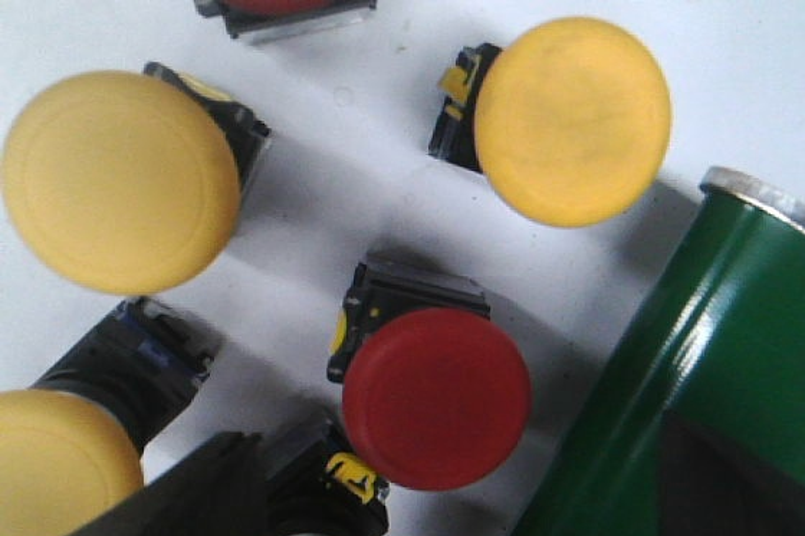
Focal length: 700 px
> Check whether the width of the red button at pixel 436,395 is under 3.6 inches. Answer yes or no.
Yes.
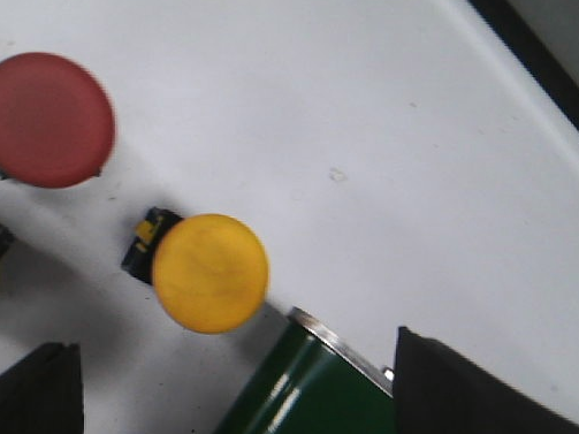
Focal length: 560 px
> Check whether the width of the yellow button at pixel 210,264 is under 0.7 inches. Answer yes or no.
No.
